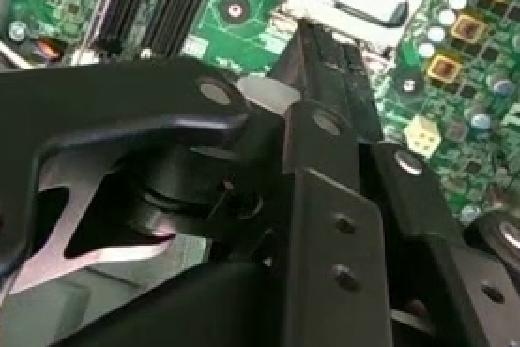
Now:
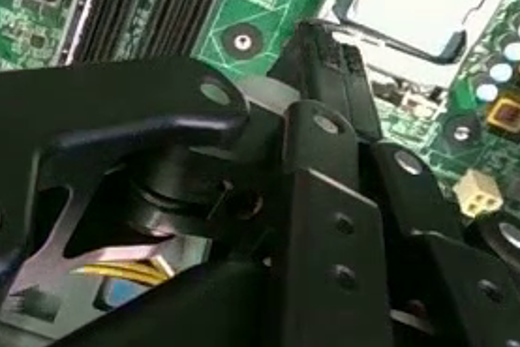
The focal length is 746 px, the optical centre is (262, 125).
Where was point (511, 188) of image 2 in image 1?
[449, 131]
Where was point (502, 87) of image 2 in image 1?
[437, 46]
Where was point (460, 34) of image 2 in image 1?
[404, 4]
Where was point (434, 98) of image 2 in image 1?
[385, 55]
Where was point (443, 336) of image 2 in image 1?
on the gripper
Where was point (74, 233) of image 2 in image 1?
on the gripper
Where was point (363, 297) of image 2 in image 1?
on the gripper
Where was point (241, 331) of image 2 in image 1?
on the gripper
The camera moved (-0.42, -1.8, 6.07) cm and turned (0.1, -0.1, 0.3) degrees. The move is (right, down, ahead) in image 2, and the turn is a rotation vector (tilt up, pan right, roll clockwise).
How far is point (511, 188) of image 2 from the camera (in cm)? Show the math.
In image 1: (449, 131)
Lens distortion: small
Without the rotation = (449, 131) rotated by (-0.1, 0.1, -0.3) degrees = (450, 131)
Disparity in x = 450 - 511 = -61 px
Pixels from centre = 450 - 262 = 188 px
Depth = (focal length * move right - pixels from centre * move ahead) / disparity = (746 * (-0.42) - 188 * 6.07) / (-61) = (-313.32 - 1141.16) / (-61) = -1454.48 / (-61) = 23.8 cm
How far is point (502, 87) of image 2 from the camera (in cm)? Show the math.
In image 1: (437, 46)
Lens distortion: small
Without the rotation = (437, 46) rotated by (-0.1, 0.1, -0.3) degrees = (438, 46)
Disparity in x = 438 - 502 = -64 px
Pixels from centre = 438 - 262 = 176 px
Depth = (focal length * move right - pixels from centre * move ahead) / disparity = (746 * (-0.42) - 176 * 6.07) / (-64) = (-313.32 - 1068.32) / (-64) = -1381.64 / (-64) = 21.6 cm
